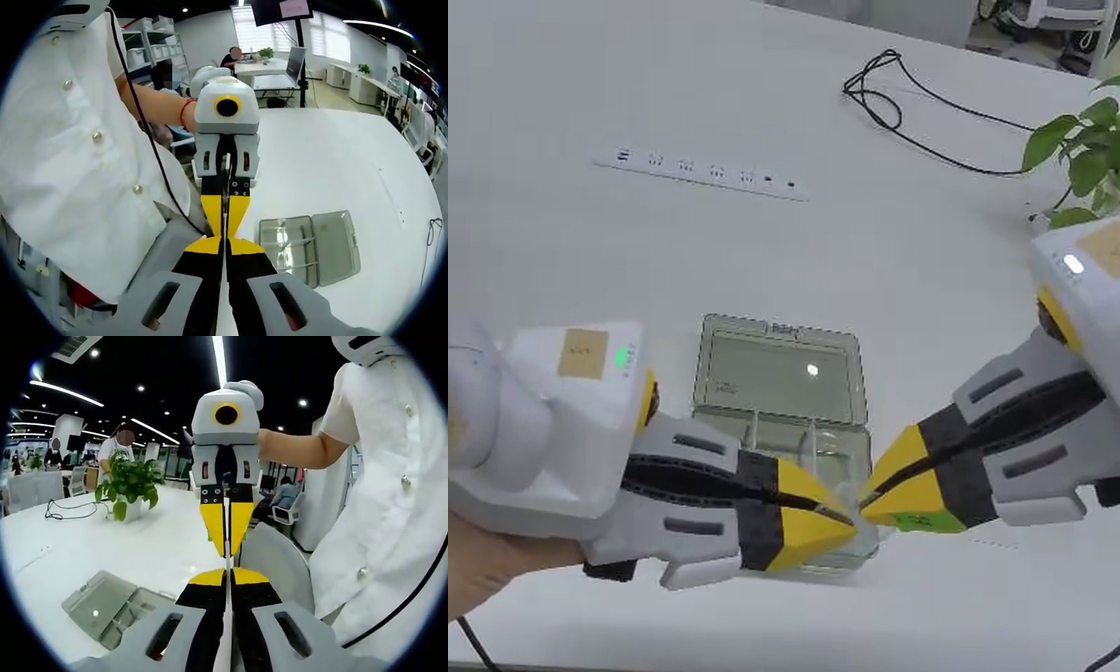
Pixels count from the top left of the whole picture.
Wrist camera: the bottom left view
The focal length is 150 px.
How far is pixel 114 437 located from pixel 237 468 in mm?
1698

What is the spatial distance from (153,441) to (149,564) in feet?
18.701

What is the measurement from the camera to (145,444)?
4598mm

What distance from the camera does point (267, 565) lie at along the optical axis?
341mm

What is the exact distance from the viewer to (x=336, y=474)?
5.134 feet

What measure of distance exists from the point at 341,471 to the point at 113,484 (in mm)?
2234

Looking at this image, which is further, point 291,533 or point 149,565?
point 291,533

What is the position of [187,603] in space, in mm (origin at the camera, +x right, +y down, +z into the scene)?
(-20, 51, 61)

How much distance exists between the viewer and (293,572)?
252 millimetres

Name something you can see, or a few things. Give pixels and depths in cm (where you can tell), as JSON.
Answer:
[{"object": "box", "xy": [116, 604]}, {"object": "plant", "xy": [129, 483], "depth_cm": 53.0}, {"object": "divider", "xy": [228, 564]}]

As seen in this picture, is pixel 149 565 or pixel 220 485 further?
pixel 149 565

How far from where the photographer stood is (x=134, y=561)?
34.6 centimetres

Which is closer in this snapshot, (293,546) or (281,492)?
(293,546)

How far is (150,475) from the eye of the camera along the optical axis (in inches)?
23.33

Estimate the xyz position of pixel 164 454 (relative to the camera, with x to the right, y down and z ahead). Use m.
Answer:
(-2.204, -1.725, 4.698)

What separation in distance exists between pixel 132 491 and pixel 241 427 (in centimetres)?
59.1

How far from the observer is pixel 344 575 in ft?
0.320

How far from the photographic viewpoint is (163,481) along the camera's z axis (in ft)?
2.185
